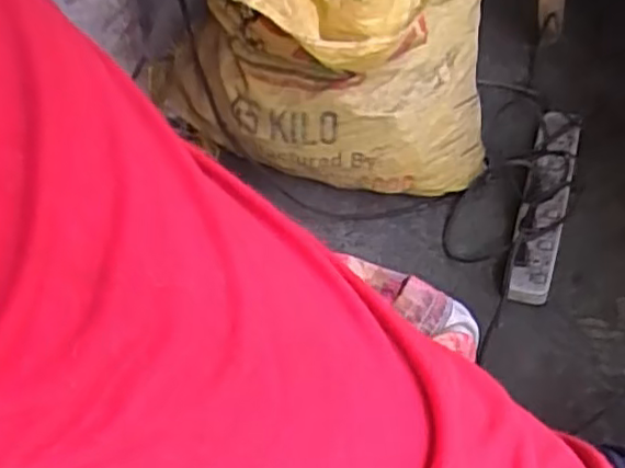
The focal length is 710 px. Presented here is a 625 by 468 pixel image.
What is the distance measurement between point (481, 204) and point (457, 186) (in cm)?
4.7

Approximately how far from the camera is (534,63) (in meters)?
1.197

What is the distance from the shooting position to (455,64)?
40.35 inches

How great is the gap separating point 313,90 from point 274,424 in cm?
87.8

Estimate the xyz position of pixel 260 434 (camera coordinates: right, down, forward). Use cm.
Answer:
(-1.1, 4.4, 15.2)

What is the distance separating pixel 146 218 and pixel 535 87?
45.30 inches

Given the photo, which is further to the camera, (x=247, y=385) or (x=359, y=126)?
(x=359, y=126)

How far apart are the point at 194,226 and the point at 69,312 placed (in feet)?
0.105

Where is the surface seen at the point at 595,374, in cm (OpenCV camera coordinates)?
(35.6, 17.5, 84.2)

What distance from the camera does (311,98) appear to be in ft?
3.207

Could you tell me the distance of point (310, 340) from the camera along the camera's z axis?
0.168 m

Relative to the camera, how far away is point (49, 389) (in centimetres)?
13.5

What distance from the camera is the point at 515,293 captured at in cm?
93.1

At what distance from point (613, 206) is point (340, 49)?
1.624 feet

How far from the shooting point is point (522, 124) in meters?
1.125

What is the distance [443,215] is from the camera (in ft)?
3.515

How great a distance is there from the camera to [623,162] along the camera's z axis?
1.057 metres

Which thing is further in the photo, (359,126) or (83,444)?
(359,126)

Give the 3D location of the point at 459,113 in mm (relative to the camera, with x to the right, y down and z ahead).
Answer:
(215, -167, 1038)

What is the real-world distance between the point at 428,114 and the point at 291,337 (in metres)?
0.870
